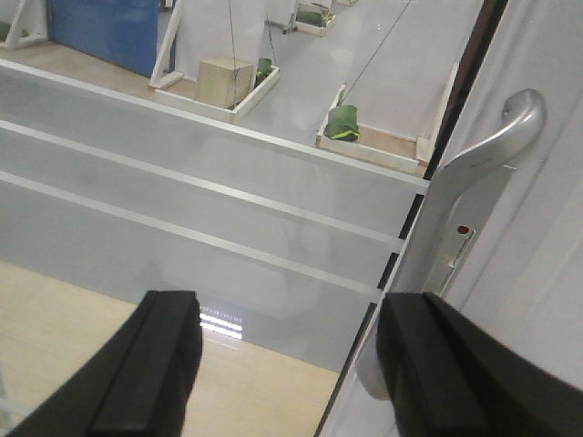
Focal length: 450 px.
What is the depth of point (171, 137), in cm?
41.8
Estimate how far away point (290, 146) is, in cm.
44.0
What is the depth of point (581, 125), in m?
0.336
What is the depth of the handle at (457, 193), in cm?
33.6
